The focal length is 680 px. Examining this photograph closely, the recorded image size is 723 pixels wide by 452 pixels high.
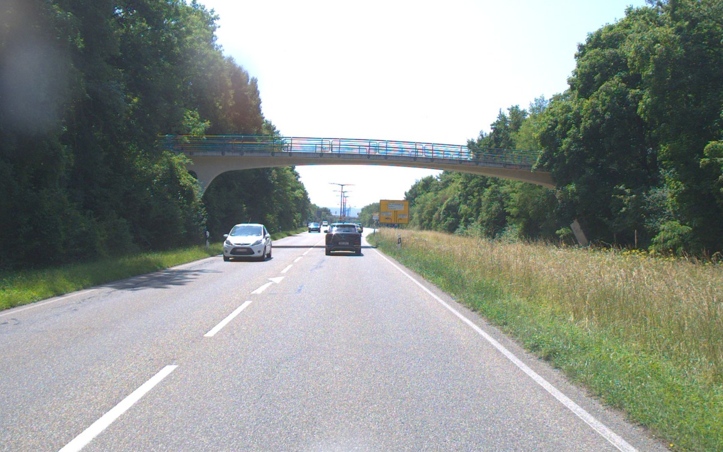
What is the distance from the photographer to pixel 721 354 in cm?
720

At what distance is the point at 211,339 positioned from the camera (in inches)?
355

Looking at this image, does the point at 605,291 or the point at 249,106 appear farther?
the point at 249,106

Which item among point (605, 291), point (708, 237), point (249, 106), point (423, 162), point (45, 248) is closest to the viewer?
point (605, 291)

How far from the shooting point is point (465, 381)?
685 cm

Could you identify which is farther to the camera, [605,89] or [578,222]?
[578,222]

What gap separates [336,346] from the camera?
8.66 meters

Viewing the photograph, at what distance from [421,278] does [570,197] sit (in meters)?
25.2

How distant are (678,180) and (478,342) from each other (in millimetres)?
26176

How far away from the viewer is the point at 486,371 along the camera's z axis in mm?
7293

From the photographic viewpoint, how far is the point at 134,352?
26.7ft

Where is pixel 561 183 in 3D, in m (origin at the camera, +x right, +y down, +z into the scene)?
(13.30, -2.69, 45.17)

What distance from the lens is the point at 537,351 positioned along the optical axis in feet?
27.3

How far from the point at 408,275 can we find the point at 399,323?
30.2 feet

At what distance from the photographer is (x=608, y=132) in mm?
38969

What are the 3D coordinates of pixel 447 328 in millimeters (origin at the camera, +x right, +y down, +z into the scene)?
(1257, 1441, 9985)

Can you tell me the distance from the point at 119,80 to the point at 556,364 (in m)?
27.5

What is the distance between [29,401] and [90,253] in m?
17.9

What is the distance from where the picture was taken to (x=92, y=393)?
6142mm

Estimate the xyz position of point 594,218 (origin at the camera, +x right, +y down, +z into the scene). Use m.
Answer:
(16.32, -0.48, 47.34)

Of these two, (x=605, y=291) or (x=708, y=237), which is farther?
(x=708, y=237)

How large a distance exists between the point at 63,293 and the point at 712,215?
3183 cm

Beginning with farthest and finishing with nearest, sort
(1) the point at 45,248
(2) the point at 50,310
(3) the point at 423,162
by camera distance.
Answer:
(3) the point at 423,162, (1) the point at 45,248, (2) the point at 50,310
